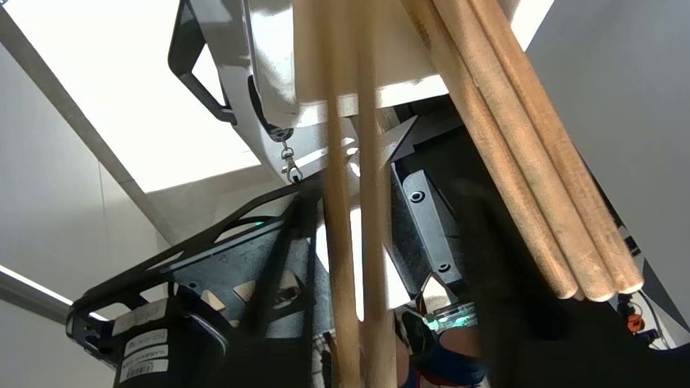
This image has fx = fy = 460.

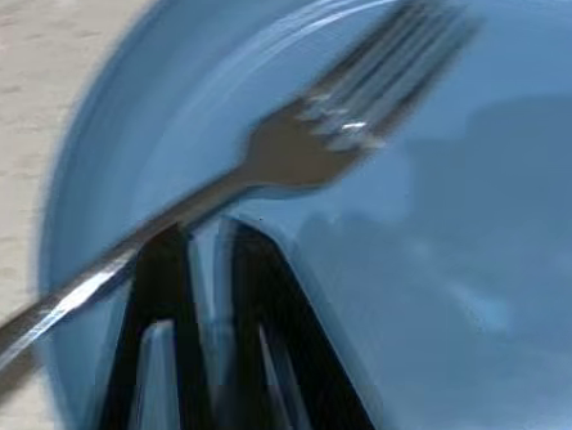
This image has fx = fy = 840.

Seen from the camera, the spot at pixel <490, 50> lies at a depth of 0.226 m.
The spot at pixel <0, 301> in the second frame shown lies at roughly 0.218 m from the camera.
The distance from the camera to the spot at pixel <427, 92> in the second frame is 0.223 m.
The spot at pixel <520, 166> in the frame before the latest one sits 0.116 m from the camera.
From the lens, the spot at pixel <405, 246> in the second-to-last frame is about 0.388 m away.
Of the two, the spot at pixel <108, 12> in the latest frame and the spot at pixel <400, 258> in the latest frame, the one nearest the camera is the spot at pixel <400, 258> in the latest frame.
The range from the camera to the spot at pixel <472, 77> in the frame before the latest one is 0.118 m.
